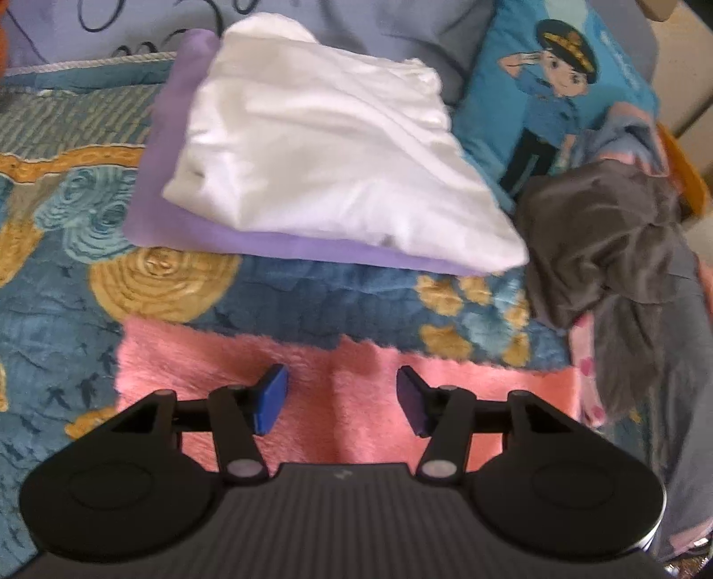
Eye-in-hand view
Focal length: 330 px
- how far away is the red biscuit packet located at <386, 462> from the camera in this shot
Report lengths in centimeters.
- I can't tell, because I don't see any red biscuit packet.
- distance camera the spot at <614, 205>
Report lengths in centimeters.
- 27.4 cm
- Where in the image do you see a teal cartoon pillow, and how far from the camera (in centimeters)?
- <557, 89>, 26.8 cm
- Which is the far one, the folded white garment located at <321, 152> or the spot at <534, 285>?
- the spot at <534, 285>
